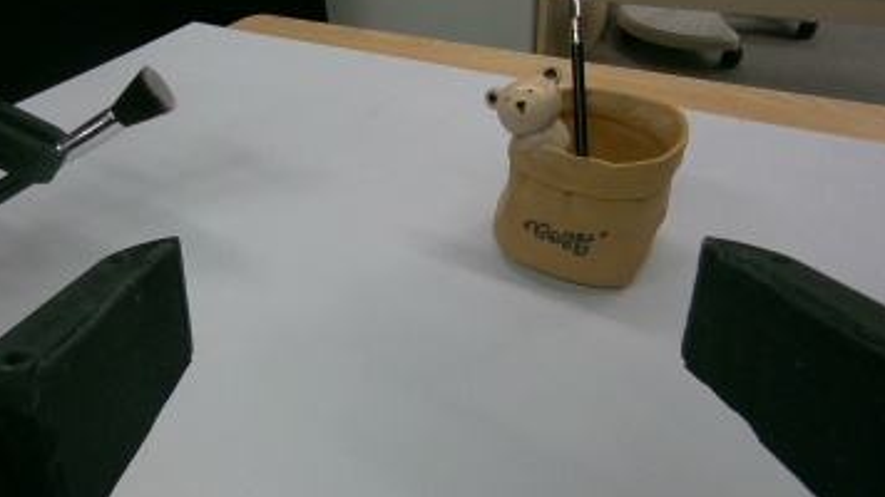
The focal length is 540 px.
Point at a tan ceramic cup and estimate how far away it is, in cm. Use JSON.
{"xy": [580, 214], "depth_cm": 24.3}
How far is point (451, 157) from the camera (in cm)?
37.7
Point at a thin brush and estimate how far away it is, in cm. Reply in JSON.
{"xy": [580, 118], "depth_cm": 26.6}
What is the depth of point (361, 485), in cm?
20.7
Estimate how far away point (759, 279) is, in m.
0.08
